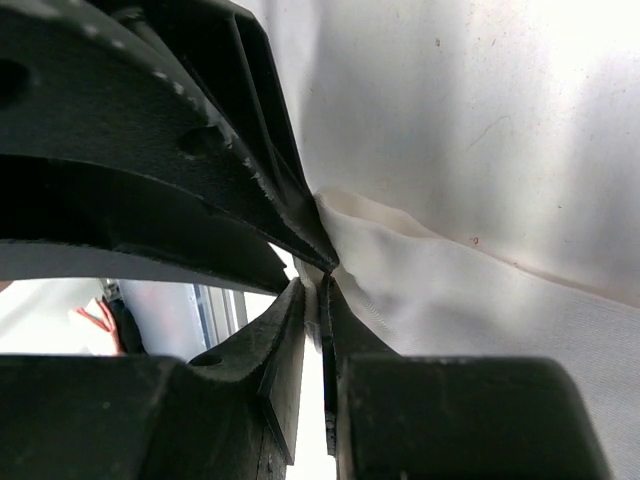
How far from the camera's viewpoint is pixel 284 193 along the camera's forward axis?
11.3cm

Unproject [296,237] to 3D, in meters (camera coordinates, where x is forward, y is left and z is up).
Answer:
(0.111, 0.009, 0.000)

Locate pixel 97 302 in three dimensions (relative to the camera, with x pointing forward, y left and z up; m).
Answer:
(0.743, 0.440, -0.123)

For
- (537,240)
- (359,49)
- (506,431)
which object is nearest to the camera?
(506,431)

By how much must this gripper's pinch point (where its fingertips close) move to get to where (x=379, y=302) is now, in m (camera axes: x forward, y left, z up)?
(0.003, -0.025, -0.006)

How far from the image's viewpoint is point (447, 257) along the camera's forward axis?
123mm

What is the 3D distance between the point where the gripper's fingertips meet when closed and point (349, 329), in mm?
56

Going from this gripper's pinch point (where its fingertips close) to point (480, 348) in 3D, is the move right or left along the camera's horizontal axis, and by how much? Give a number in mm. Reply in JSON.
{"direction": "right", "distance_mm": 54}

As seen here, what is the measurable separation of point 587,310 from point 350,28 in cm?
10.7

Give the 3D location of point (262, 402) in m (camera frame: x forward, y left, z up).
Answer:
(0.076, 0.013, -0.032)

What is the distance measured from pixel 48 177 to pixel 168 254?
0.030m

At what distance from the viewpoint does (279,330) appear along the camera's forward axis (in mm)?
96

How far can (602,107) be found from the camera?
81mm

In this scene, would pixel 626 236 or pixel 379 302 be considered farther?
pixel 379 302

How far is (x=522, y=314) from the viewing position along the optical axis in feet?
0.358

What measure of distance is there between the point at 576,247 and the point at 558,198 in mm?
13

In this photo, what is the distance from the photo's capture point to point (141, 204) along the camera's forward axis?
0.098 m

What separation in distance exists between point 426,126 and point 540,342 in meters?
0.069

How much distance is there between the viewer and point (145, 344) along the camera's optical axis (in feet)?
2.275

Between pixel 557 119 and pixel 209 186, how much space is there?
0.078m

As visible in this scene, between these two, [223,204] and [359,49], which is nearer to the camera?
[223,204]

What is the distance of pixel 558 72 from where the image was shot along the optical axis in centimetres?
8.5

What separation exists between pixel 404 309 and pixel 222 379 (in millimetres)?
99

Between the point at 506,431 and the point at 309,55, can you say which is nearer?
the point at 506,431

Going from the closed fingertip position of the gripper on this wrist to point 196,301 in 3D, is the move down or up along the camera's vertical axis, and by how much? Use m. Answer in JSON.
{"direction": "down", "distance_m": 0.036}

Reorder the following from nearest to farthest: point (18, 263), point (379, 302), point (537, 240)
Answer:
point (18, 263) → point (537, 240) → point (379, 302)

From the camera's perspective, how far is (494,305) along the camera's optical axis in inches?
4.54
